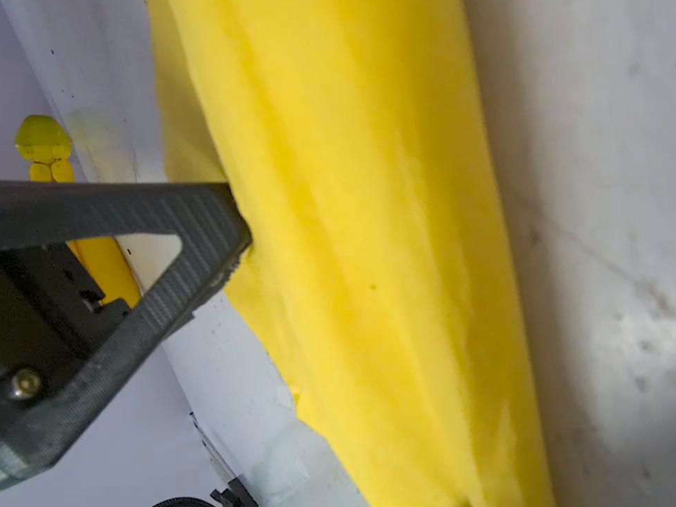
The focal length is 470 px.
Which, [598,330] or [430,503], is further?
[430,503]

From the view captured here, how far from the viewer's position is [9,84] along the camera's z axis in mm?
626

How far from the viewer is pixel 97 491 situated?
691mm

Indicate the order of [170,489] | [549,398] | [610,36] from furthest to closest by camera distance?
[170,489]
[549,398]
[610,36]

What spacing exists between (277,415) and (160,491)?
0.594m

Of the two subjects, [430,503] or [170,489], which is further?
[170,489]

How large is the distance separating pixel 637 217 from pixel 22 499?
2.593ft

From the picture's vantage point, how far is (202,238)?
131 millimetres

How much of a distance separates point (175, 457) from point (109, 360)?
2.172 ft

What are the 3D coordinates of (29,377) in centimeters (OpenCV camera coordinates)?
(-7.2, 2.9, 13.5)

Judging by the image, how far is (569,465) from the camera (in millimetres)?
63

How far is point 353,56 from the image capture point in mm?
60

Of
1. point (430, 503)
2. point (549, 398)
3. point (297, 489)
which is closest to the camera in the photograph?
point (549, 398)

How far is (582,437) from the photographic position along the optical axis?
58mm

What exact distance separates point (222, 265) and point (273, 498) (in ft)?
0.859

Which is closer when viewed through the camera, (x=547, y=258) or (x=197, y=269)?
(x=547, y=258)

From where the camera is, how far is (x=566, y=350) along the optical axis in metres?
0.056

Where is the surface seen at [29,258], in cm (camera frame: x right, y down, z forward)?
(-7.9, 0.2, 15.1)

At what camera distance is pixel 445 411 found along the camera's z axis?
2.91 inches

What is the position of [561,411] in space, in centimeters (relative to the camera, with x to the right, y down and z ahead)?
(3.2, 2.1, 6.1)

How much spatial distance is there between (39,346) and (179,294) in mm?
38

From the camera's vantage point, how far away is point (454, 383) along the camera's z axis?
2.74 inches

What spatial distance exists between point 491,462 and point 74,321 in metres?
0.130
